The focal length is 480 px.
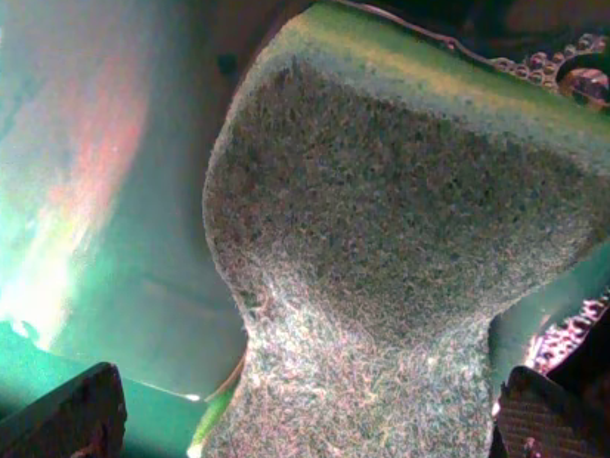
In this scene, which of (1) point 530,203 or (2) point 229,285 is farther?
(2) point 229,285

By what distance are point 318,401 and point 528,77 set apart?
0.075 meters

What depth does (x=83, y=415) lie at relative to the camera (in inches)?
3.29

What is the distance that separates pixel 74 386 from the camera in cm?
8.2

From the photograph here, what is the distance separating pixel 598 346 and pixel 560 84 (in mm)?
60

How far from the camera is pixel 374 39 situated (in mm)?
70

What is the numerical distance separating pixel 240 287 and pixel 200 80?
1.64 inches

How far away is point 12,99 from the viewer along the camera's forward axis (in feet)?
0.333

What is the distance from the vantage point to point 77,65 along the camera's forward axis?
0.315ft

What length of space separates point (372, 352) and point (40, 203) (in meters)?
0.085

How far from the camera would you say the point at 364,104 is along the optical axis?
0.209 ft

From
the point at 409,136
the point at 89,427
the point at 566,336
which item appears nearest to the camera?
the point at 409,136

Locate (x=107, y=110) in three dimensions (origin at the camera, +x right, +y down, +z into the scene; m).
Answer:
(-0.042, -0.025, 0.101)

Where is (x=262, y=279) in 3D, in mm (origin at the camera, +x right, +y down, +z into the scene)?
(-8, 9, 86)

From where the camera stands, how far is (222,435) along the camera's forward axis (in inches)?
4.33

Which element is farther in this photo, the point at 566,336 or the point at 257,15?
the point at 566,336

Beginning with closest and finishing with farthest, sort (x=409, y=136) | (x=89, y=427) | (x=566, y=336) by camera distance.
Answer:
(x=409, y=136) → (x=89, y=427) → (x=566, y=336)

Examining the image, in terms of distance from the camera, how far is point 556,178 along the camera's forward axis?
0.215 feet

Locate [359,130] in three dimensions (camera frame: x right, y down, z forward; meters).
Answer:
(0.008, -0.014, 0.066)

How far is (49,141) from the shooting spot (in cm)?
10.6

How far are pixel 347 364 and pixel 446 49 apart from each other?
60mm

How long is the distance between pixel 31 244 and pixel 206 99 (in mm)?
63
